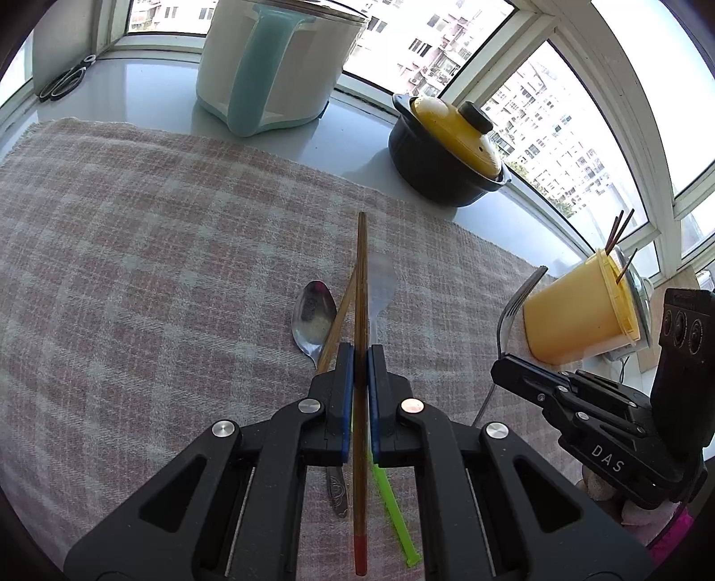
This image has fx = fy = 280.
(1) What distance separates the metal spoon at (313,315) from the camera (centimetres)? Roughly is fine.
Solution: 18 cm.
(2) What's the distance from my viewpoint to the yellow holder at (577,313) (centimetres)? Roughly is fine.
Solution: 24 cm.
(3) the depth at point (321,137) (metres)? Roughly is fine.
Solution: 0.29 m.
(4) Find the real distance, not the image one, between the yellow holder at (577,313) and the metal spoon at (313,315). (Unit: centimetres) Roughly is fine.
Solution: 29 cm.
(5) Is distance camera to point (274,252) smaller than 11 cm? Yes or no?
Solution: No.
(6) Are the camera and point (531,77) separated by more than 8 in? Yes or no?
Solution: Yes.
